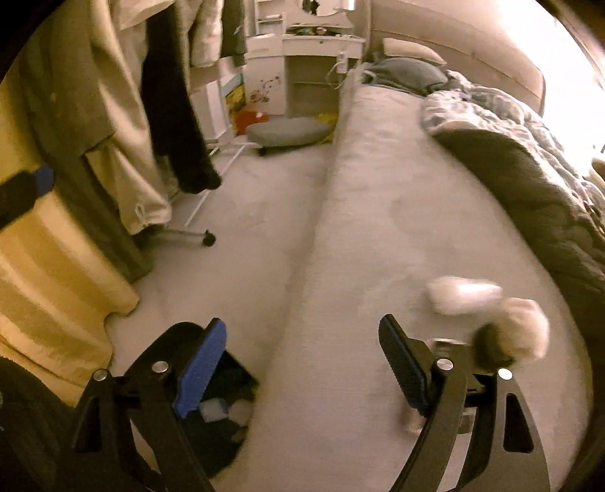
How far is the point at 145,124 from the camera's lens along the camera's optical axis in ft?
1.128

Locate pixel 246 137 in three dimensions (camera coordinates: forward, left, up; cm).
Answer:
(127.0, 34.7, 71.8)

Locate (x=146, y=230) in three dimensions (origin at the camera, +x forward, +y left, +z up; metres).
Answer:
(0.737, 0.597, 0.093)

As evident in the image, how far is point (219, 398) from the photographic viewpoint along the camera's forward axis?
0.463 meters

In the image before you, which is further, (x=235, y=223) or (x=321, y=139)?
(x=321, y=139)

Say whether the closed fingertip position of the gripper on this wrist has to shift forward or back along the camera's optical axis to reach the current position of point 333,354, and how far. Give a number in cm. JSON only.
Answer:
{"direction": "forward", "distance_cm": 3.9}

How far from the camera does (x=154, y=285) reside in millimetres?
685

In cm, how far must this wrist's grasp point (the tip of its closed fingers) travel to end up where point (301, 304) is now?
8.8

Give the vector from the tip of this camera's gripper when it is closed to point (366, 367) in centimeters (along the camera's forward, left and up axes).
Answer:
(2.7, -4.7, -4.8)

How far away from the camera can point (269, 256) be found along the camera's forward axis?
0.758 m

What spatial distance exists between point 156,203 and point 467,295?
1.902ft

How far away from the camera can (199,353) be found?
0.253 ft

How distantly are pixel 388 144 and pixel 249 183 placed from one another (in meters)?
0.756

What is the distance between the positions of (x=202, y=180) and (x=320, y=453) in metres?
0.571

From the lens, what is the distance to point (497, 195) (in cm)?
28.4

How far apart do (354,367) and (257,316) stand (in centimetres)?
51.1

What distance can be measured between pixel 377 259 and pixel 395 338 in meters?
0.138

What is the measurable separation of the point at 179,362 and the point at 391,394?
0.145m

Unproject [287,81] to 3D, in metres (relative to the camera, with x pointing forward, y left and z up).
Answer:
(1.226, 0.099, 1.146)

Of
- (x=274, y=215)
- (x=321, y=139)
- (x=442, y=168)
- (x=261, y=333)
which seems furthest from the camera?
(x=321, y=139)

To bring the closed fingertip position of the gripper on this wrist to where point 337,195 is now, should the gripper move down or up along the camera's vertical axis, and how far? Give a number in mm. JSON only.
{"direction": "up", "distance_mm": 117}

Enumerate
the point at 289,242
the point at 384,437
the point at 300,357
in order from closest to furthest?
the point at 384,437
the point at 300,357
the point at 289,242

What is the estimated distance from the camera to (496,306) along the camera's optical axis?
17.3 centimetres

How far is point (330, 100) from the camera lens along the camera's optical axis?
134.0cm

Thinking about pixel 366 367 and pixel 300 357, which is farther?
pixel 300 357

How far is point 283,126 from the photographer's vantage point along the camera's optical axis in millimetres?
1178

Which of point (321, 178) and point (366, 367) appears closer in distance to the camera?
point (366, 367)
